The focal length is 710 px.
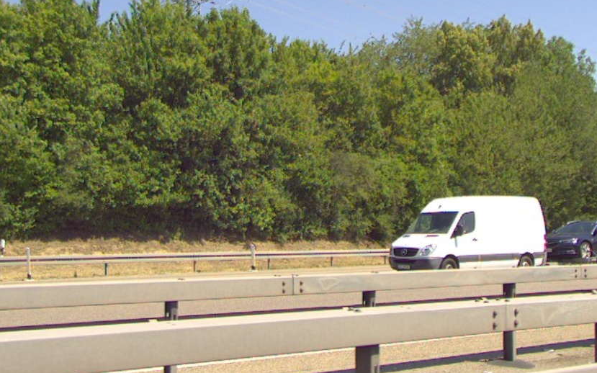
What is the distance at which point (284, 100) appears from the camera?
39.8 meters

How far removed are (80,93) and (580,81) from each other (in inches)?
1755

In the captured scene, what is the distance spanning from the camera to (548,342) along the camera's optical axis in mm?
8891

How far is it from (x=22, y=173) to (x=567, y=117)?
43.4m

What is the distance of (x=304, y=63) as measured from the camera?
4653 cm

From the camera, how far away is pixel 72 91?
35.5 m

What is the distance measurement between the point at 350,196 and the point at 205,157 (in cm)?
918

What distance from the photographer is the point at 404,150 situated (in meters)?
49.4

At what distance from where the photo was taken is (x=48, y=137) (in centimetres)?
2967

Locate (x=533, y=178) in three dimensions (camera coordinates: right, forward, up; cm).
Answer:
(1674, 5331, 47)

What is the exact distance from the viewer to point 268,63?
132 ft

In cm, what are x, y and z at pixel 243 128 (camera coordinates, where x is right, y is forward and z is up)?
(-289, 3605, 282)

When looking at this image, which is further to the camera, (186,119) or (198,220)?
(198,220)

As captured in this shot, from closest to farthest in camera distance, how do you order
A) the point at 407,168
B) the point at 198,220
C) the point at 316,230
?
the point at 198,220, the point at 316,230, the point at 407,168

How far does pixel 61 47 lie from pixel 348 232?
19432 millimetres

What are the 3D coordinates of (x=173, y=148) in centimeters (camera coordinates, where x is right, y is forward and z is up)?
(-592, 3291, 171)

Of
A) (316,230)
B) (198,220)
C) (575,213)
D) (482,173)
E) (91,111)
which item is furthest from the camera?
(575,213)

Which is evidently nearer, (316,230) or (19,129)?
(19,129)

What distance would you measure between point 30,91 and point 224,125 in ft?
31.1

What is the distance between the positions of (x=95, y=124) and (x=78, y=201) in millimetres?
3736

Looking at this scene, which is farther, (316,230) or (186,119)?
(316,230)

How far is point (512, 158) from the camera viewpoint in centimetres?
5101

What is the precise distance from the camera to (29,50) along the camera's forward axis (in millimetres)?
32483
